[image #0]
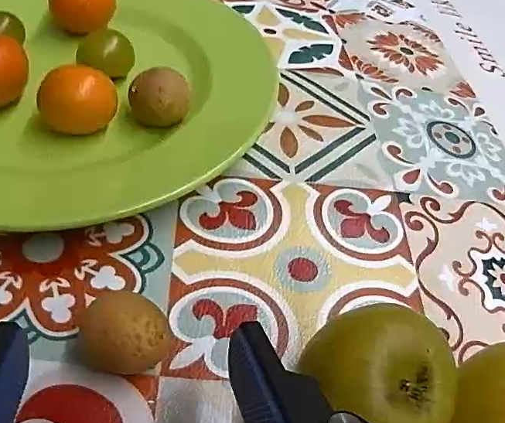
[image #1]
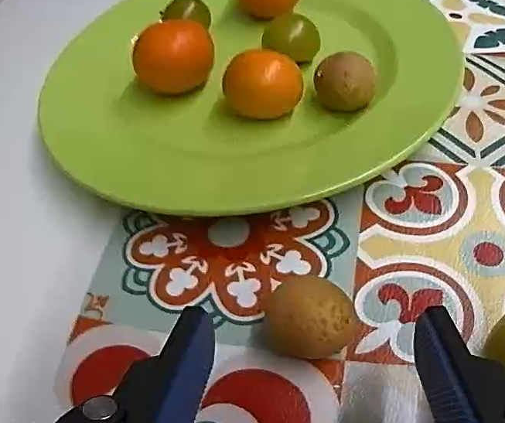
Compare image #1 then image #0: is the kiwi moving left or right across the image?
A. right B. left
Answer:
B
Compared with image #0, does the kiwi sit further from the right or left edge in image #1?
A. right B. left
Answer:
B
